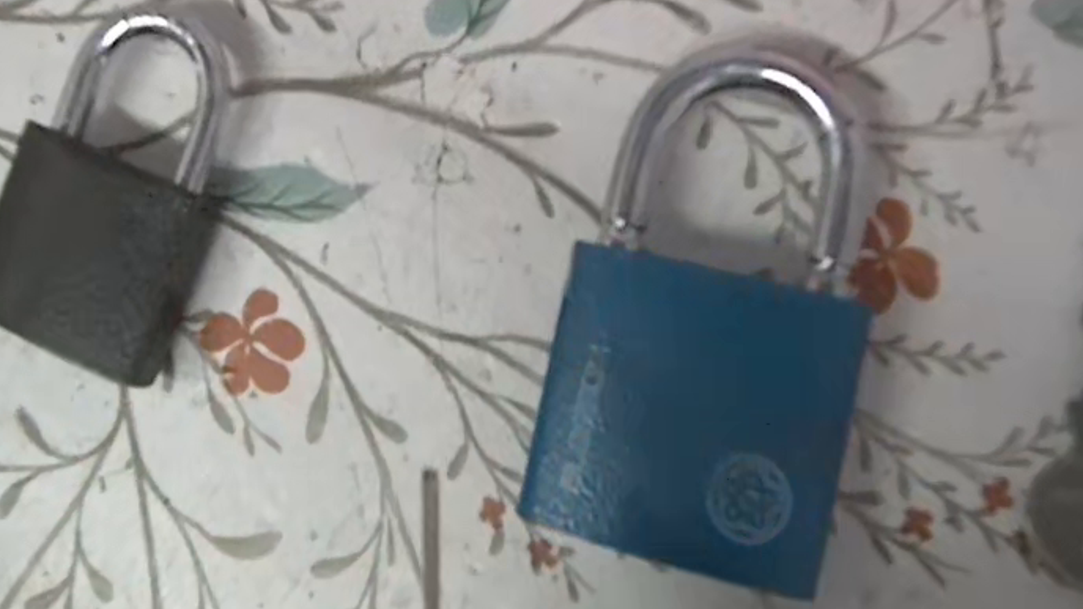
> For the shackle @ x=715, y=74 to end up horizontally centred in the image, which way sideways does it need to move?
Left.
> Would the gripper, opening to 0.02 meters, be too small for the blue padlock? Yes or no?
Yes.
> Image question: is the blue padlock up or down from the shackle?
Down.
